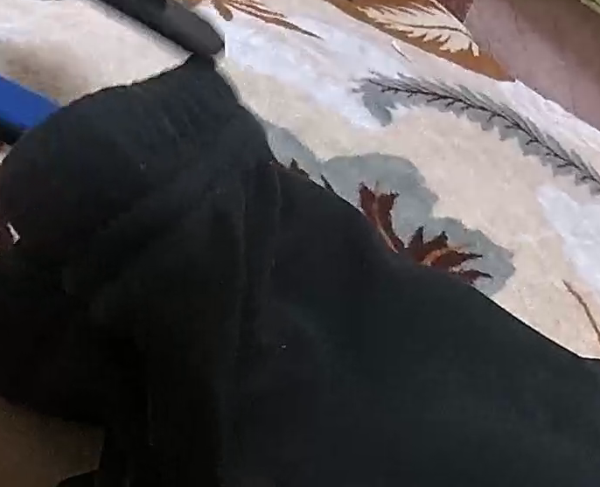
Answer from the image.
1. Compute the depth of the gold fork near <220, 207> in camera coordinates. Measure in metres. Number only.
Gold fork not found
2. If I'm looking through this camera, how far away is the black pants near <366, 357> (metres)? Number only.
0.147
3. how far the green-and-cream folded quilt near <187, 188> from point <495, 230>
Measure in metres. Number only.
Green-and-cream folded quilt not visible
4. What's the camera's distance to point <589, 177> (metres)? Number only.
0.338
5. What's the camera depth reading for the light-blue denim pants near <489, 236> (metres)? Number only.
Light-blue denim pants not visible
